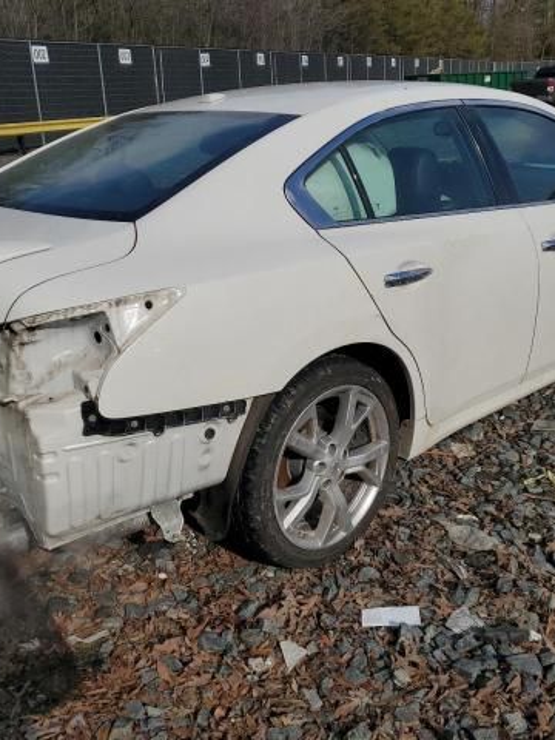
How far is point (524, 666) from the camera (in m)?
2.51
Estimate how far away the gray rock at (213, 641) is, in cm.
264.3
